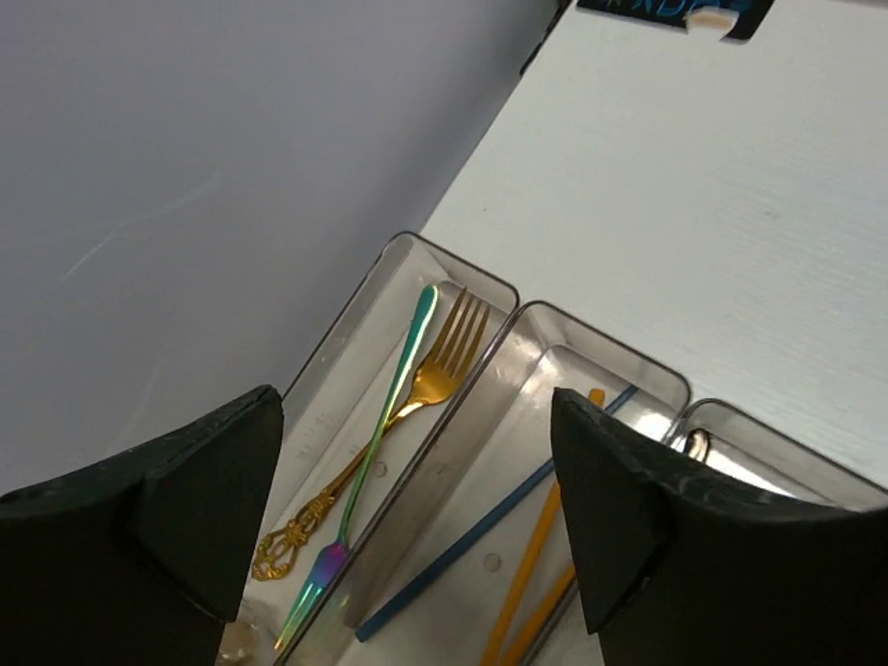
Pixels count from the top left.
fingertips nearer the containers @ (479, 382) or the gold fork @ (441, 364): The containers.
